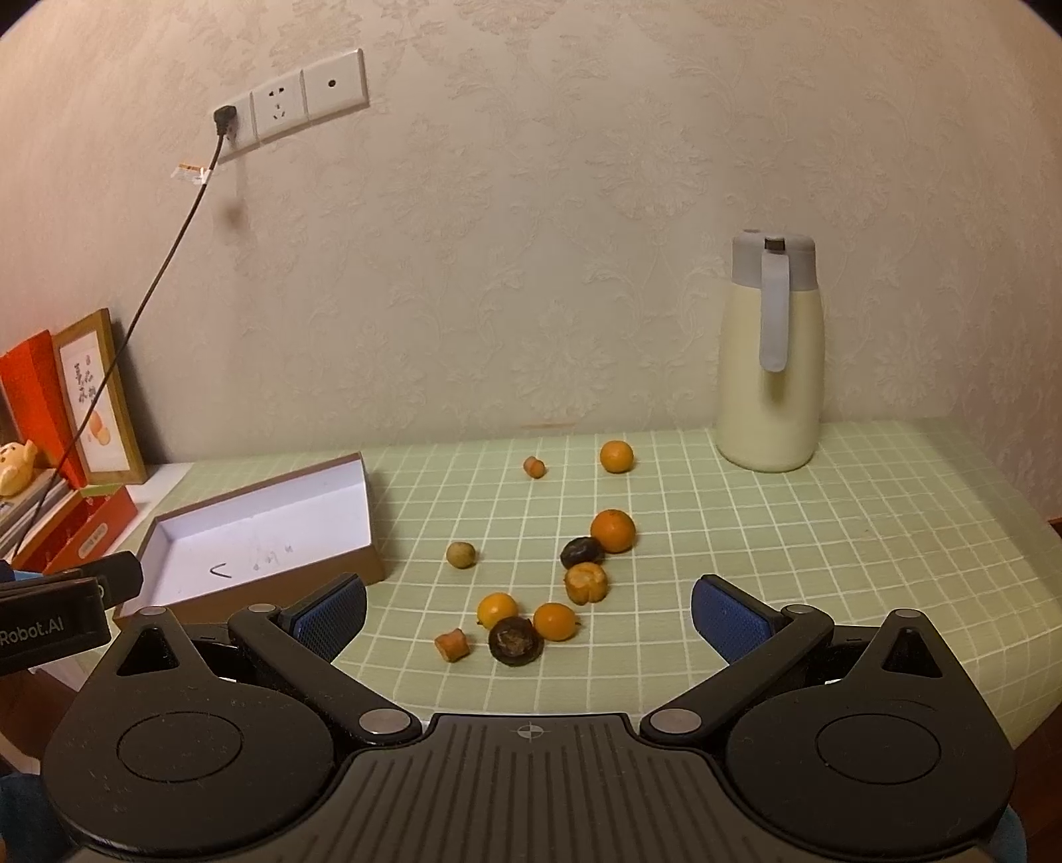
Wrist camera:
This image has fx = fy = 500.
Which is less likely to get stuck when fed through a small hole, the cream thermos jug or the orange @ (x=614, y=528)?
[1] the cream thermos jug [2] the orange
-> [2] the orange
Suppose the cream thermos jug stays put and the small dark fruit @ (x=584, y=549) gets nudged toward it. Seen from the camera, does the small dark fruit @ (x=584, y=549) slide right or left?
[1] left [2] right
-> [2] right
If objects were handed over in order from the top of the image to the bottom, which of the orange @ (x=614, y=528) or the cream thermos jug would be handed over first?
[1] the cream thermos jug [2] the orange
-> [1] the cream thermos jug
Which would need the larger protective sleeve, the orange @ (x=614, y=528) or the cream thermos jug?
[1] the cream thermos jug [2] the orange
-> [1] the cream thermos jug
Suppose the cream thermos jug leans over sideways onto the small dark fruit @ (x=584, y=549). Which side of the cream thermos jug should be propped, right or left, camera's view?
[1] right [2] left
-> [2] left
Which of the orange @ (x=614, y=528) or the cream thermos jug has the larger y coordinate if y increases upward in the image?
[1] the cream thermos jug [2] the orange
-> [1] the cream thermos jug
